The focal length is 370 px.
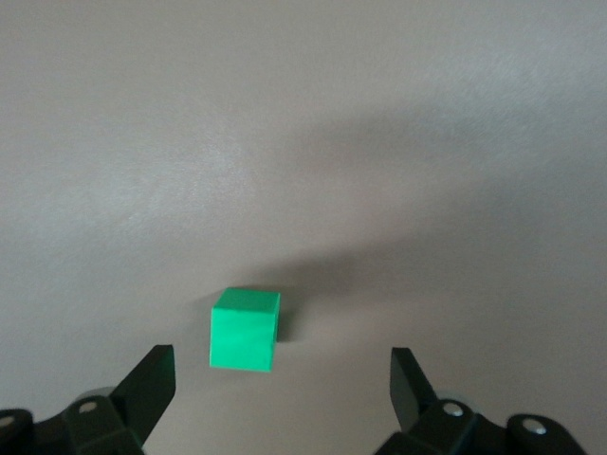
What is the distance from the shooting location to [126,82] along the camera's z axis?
8.47 inches

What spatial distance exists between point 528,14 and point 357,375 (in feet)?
0.775

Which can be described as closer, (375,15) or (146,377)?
(146,377)

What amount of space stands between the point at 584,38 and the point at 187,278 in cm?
27.0

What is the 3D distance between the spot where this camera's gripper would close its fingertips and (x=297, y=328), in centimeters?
7.2

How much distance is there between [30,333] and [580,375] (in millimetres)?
361

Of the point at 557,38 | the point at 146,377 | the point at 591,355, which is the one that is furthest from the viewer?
the point at 591,355

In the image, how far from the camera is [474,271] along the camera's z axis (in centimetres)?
22.7

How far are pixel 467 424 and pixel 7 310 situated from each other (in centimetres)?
27.9

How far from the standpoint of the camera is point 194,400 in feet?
0.808

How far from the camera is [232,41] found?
0.210m

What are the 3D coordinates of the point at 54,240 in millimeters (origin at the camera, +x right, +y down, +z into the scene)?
(-160, 6, 232)

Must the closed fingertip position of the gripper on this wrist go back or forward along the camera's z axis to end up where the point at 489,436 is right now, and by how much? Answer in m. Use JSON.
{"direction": "back", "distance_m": 0.064}

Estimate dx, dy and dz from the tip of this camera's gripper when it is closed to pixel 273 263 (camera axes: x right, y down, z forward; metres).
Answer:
(-0.010, -0.042, 0.066)

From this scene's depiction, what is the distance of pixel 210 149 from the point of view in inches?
8.67

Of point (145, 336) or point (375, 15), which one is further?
point (145, 336)

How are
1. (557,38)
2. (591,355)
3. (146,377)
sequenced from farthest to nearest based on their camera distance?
(591,355) → (557,38) → (146,377)

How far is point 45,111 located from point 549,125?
0.299 m

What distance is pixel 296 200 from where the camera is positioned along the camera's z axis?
0.733 feet

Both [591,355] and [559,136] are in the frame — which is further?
[591,355]

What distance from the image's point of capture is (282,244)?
0.228m

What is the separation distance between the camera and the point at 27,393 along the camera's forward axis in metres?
0.249

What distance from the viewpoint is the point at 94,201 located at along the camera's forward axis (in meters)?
0.227

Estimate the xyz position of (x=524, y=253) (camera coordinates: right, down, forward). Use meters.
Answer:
(0.133, 0.013, 0.224)

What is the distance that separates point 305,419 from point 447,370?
0.325ft

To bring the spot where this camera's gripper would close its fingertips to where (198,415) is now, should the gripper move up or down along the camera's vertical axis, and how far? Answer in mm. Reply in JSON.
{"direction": "down", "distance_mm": 63}

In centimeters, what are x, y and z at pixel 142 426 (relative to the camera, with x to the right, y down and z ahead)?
(-5.5, 6.5, 12.2)
